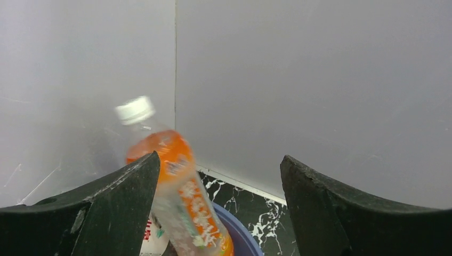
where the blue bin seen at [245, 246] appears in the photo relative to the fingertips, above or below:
below
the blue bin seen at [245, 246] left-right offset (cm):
right: 3
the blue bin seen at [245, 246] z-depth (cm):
28
